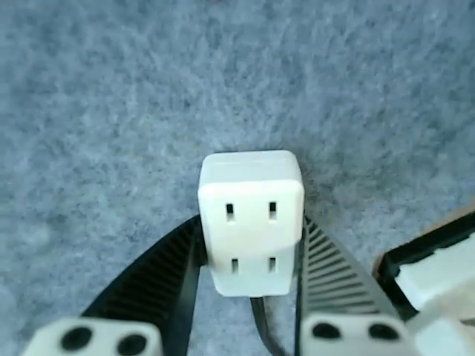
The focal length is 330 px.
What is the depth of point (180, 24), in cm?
8.3
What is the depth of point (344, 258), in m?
0.101
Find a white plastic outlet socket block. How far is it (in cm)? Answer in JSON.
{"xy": [251, 196], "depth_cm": 9.6}
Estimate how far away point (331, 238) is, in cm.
11.0
